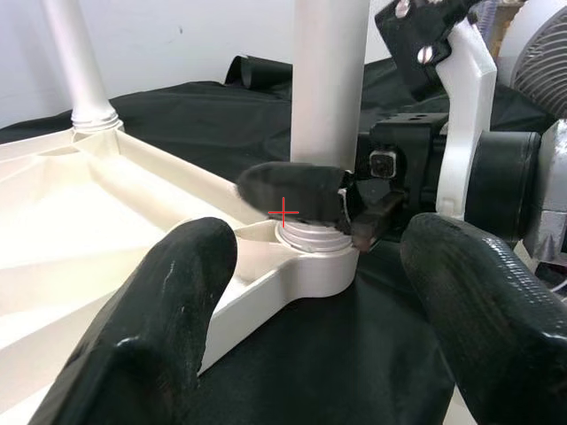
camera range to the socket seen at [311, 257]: 20.2 cm
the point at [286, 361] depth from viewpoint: 17.7 cm
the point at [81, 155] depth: 33.8 cm
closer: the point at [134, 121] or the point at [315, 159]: the point at [315, 159]
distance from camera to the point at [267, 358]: 17.9 cm
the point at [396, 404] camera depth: 16.2 cm
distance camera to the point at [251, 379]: 16.9 cm
